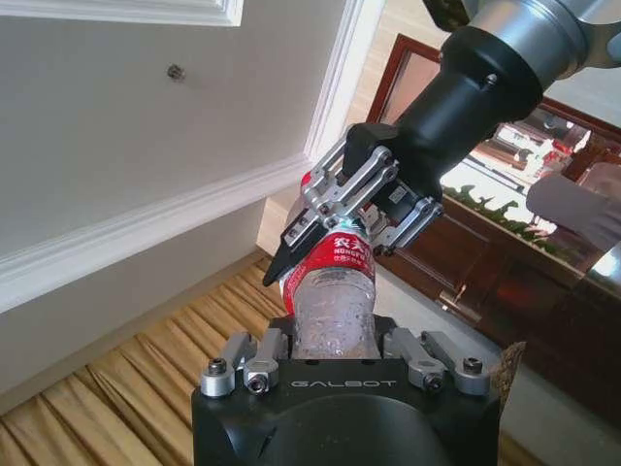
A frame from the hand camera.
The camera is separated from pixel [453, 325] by 7.2 feet.
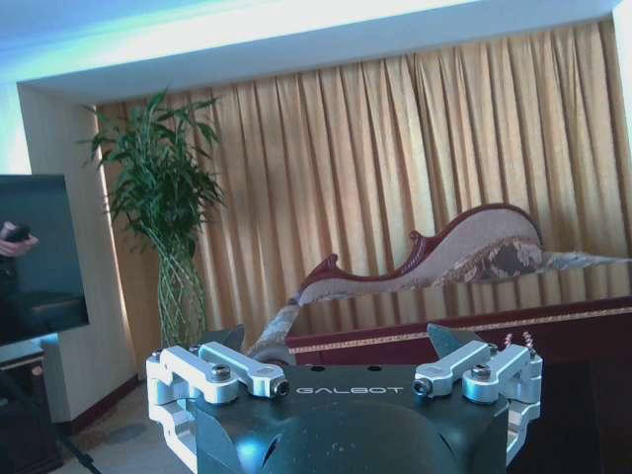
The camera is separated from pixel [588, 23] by 9.8 feet.
